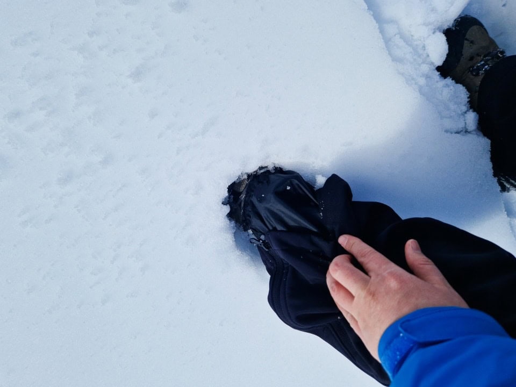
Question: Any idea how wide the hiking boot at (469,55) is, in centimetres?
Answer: About 10.6 centimetres.

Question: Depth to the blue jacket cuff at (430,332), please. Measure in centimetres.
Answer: Depth: 37.8 centimetres.

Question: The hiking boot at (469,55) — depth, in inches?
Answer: That's 29.7 inches.

